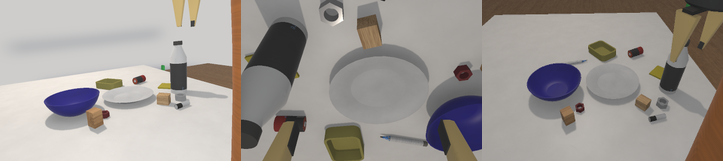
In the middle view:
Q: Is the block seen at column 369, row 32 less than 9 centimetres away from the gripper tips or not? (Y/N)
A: N
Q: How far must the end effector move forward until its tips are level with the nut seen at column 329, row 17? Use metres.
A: roughly 0.217 metres
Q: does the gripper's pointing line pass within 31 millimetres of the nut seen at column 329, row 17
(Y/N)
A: N
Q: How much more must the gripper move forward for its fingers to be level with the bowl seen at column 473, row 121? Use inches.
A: roughly 8.9 inches
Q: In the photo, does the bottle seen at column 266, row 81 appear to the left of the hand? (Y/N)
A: Y
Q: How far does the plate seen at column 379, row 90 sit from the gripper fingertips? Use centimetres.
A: roughly 30.6 centimetres
